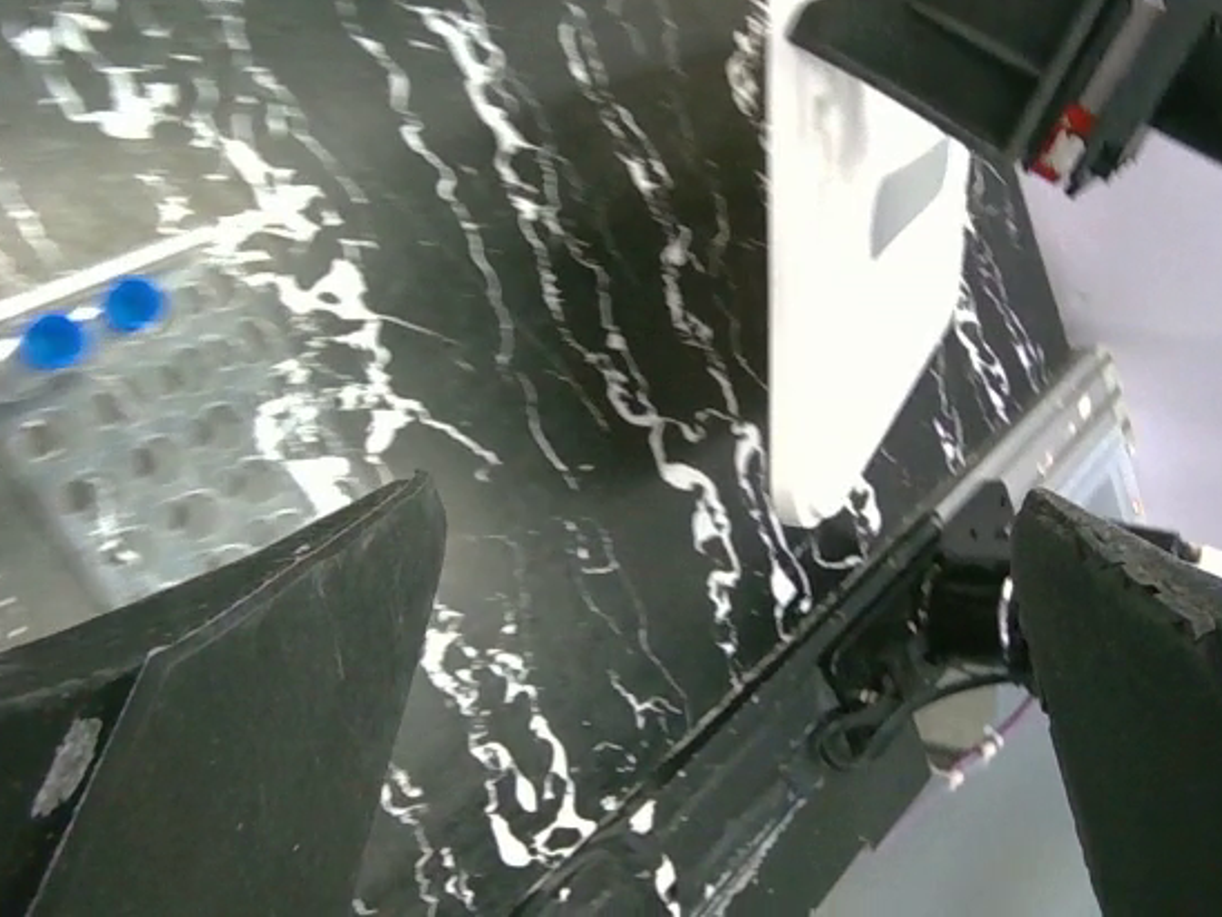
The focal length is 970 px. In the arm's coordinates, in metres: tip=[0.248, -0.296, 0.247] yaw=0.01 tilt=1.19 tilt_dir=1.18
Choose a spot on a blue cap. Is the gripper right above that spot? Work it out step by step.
Blue cap: at (137, 302)
Spot straight below the gripper: (227, 518)
Gap right in the picture ≈ -0.035 m
Gap up in the picture ≈ 0.062 m
Picture right, in the arm's axes = (cos(yaw), sin(yaw)) = (cos(0.01), sin(0.01)) = (1.000, 0.010)
Picture up, in the arm's axes = (-sin(yaw), cos(yaw)) = (-0.010, 1.000)
Move = gap right × picture right + gap up × picture up = -0.035 × (1.000, 0.010) + 0.062 × (-0.010, 1.000) = (-0.036, 0.062) m
Goal = tip + move = (0.248, -0.296) + (-0.036, 0.062) = (0.212, -0.234) m
Length of the move = √((-0.036)² + 0.062²) = 0.072 m
Lined up (within 0.02 m)? 0.072 ≥ 0.02, so no
